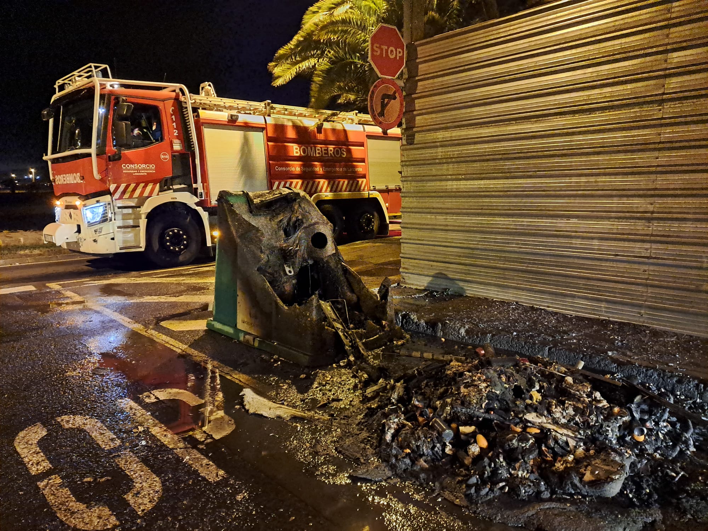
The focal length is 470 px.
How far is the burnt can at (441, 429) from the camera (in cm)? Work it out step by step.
Edge pixels: (433, 417), (451, 440)
Physical size ≈ 19.8 cm
Size in the image = √((451 − 433)² + (440 − 417)²) = 29 px
Depth = focal length × physical size ÷ size in the image = 470 × 19.8 ÷ 29 = 320.9 cm
